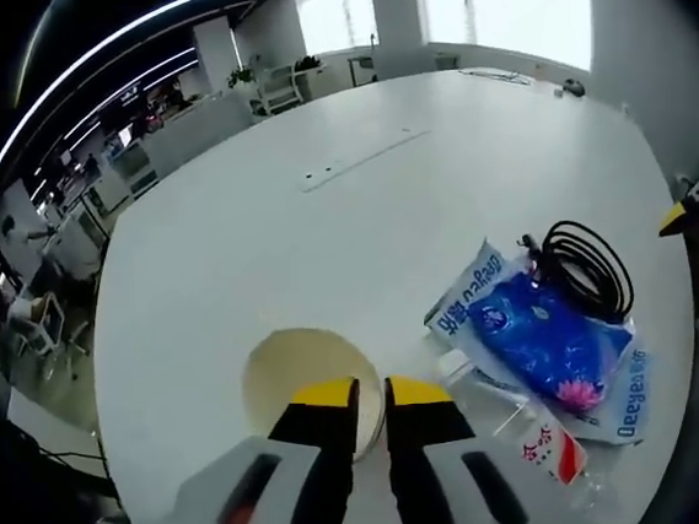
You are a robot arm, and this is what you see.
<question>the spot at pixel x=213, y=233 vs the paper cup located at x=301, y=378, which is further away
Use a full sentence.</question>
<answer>Between the paper cup located at x=301, y=378 and the spot at pixel x=213, y=233, the one that lies farther from the camera is the spot at pixel x=213, y=233.</answer>
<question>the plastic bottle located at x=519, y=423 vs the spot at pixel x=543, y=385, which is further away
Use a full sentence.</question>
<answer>Between the spot at pixel x=543, y=385 and the plastic bottle located at x=519, y=423, the one that lies farther from the camera is the spot at pixel x=543, y=385.</answer>
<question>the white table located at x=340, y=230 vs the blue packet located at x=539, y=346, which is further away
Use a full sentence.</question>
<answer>Between the blue packet located at x=539, y=346 and the white table located at x=340, y=230, the one that lies farther from the camera is the white table.</answer>
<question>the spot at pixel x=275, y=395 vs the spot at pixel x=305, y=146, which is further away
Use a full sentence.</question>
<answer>Between the spot at pixel x=305, y=146 and the spot at pixel x=275, y=395, the one that lies farther from the camera is the spot at pixel x=305, y=146.</answer>
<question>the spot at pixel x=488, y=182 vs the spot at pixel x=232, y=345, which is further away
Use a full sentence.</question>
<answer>Between the spot at pixel x=232, y=345 and the spot at pixel x=488, y=182, the one that lies farther from the camera is the spot at pixel x=488, y=182.</answer>
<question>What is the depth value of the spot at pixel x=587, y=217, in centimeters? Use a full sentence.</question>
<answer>The range from the camera to the spot at pixel x=587, y=217 is 22.9 cm.</answer>
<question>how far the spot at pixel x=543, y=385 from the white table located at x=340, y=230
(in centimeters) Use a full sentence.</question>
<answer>The real-world distance between the spot at pixel x=543, y=385 and the white table located at x=340, y=230 is approximately 24.9 cm.</answer>
